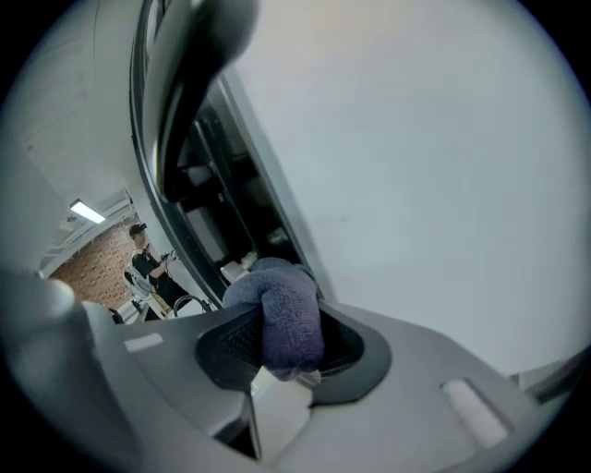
Question: Compute the depth of the point at (423, 260) in camera coordinates.
Answer: 65 mm

Question: Does the point at (378, 238) sit beyond the 200 mm mark from the camera?
Answer: no

Question: Work out how far the point at (213, 273) is from the camera's viewpoint.
Answer: 161 mm

Question: What distance is the point at (301, 125) from the camera at?
Answer: 68 mm

Question: Looking at this photo, what's the depth of the point at (300, 221)?
Answer: 101 mm

